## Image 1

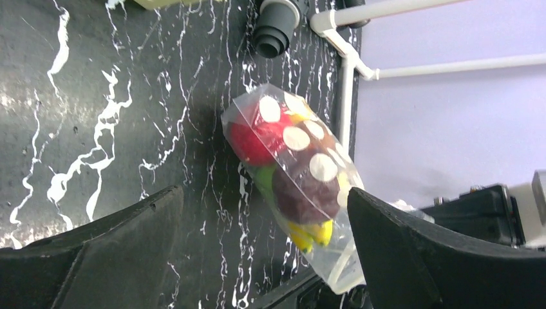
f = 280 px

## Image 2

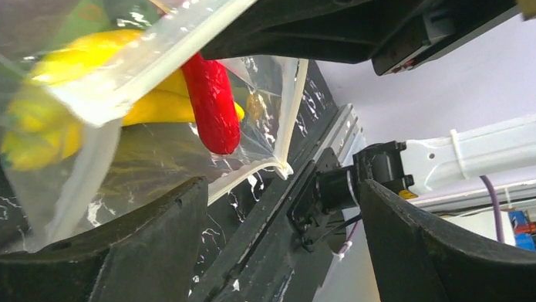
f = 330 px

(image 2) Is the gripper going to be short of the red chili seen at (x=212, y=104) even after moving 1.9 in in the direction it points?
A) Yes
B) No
A
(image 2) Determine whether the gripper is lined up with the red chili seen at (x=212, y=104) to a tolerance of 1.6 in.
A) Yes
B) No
B
